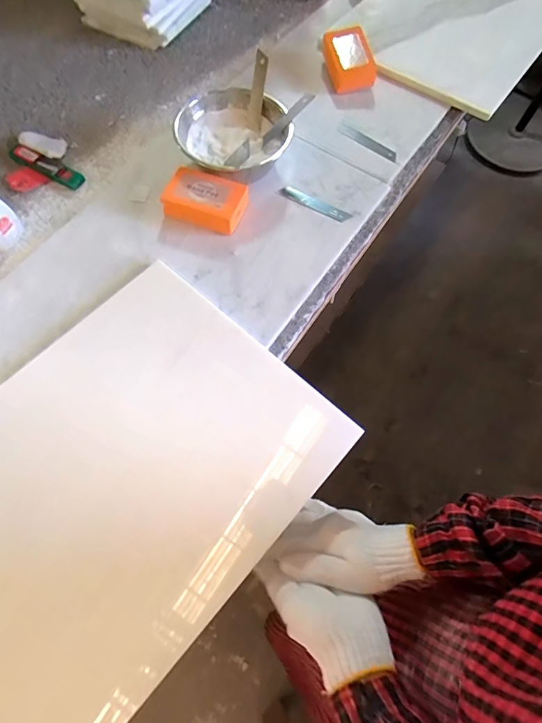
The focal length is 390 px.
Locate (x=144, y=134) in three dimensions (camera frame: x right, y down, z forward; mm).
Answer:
(-186, -334, 578)

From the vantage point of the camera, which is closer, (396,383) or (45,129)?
(45,129)

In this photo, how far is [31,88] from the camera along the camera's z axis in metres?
0.62

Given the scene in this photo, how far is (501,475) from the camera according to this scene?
1206mm

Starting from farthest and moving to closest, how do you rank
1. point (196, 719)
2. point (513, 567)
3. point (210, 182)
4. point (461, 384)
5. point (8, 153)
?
point (461, 384) > point (196, 719) > point (8, 153) > point (210, 182) > point (513, 567)

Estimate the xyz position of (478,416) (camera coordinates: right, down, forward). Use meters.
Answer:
(0.674, 0.180, 1.276)

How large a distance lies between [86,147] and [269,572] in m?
0.61

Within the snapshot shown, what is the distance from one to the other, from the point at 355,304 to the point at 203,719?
48.17 inches

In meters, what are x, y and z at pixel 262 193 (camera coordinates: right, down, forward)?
(-0.012, -0.223, 0.521)

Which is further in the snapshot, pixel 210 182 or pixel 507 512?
pixel 210 182

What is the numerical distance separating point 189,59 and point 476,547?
2.638 ft

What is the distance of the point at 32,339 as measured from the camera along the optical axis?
43.5cm

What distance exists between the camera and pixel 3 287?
45.9cm

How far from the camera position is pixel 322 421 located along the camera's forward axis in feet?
1.32

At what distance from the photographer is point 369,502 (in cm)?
114.5

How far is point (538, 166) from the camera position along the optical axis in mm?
1579

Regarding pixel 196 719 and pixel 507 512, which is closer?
pixel 507 512

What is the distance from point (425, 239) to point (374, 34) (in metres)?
0.87

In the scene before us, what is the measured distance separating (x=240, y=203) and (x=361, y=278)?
2.295ft

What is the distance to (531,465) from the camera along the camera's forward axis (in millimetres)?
1214

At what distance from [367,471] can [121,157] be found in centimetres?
102.6

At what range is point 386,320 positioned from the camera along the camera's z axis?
1.36m

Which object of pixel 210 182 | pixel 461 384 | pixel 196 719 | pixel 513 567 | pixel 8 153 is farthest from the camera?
pixel 461 384
